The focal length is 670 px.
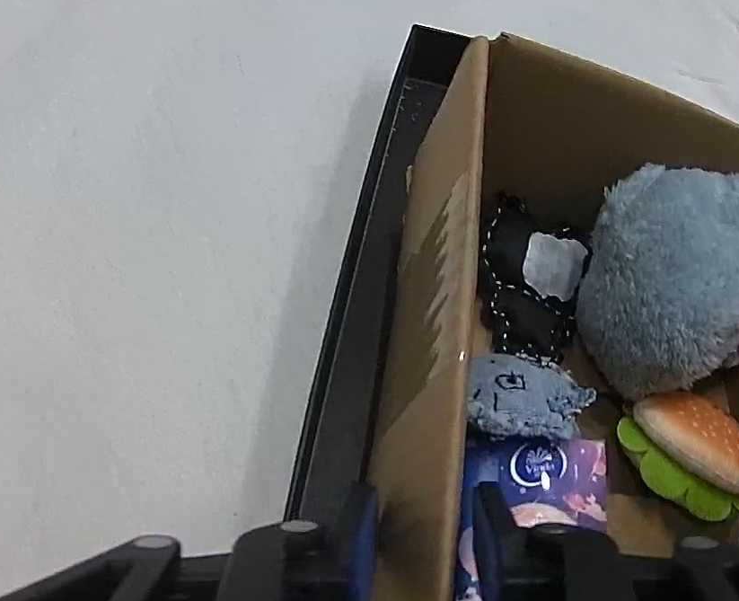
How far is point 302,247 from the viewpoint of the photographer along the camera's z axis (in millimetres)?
258

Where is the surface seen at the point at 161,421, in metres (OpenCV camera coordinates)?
(-0.068, 0.038, 0.208)

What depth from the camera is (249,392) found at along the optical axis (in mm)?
219

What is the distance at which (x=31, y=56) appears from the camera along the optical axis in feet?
0.998

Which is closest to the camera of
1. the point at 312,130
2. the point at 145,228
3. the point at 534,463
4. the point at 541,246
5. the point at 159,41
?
the point at 534,463

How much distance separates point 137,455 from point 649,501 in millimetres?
166

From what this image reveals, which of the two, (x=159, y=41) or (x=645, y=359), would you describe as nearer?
(x=645, y=359)

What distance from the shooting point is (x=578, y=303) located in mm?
216

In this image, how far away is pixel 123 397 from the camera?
21.0 cm

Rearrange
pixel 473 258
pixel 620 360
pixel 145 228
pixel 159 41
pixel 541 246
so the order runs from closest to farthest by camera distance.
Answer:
pixel 473 258, pixel 620 360, pixel 541 246, pixel 145 228, pixel 159 41

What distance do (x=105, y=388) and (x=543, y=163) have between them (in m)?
0.169

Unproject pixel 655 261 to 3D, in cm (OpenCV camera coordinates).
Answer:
(8.5, -1.2, 18.7)

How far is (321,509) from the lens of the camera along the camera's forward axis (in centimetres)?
19.4

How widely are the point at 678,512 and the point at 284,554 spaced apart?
0.160 meters

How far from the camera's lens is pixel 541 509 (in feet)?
0.564

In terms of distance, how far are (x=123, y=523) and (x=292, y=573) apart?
12.0 centimetres

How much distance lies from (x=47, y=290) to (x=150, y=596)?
181mm

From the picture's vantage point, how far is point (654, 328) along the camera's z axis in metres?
0.186

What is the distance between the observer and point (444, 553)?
0.107m

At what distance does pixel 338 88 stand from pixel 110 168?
0.387ft

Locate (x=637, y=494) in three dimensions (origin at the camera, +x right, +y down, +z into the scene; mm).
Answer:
(87, 63, 201)

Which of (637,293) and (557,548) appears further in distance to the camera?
(637,293)

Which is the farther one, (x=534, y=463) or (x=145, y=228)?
(x=145, y=228)
